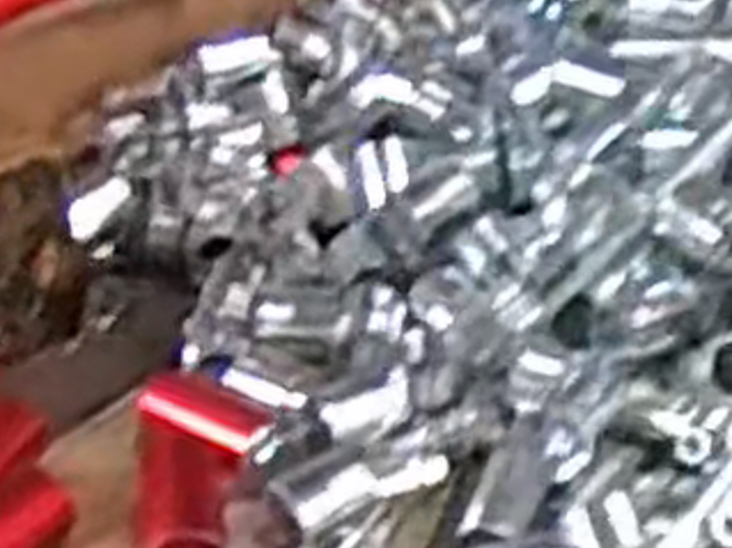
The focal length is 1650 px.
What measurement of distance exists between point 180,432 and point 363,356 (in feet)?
0.301

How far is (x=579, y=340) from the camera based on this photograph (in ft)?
2.105

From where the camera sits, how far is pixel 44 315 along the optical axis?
707 millimetres

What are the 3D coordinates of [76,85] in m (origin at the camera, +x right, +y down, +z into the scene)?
(-0.134, -0.087, 0.768)

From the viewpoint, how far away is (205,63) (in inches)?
30.98

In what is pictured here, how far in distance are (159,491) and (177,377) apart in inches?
2.97

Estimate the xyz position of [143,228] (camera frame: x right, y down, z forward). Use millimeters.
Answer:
(-101, -21, 748)

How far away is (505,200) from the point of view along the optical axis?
2.415 feet

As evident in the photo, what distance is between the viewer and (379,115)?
31.41 inches

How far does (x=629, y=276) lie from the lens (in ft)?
2.145

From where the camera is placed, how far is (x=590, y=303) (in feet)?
2.091

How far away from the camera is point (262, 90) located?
2.640 feet

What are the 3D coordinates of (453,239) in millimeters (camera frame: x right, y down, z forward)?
(36, -14, 697)

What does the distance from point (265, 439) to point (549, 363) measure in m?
0.110

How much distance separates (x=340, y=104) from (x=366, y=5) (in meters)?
0.095

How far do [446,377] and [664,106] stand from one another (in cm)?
15.7

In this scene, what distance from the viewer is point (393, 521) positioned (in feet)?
1.924

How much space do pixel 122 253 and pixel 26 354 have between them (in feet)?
0.225
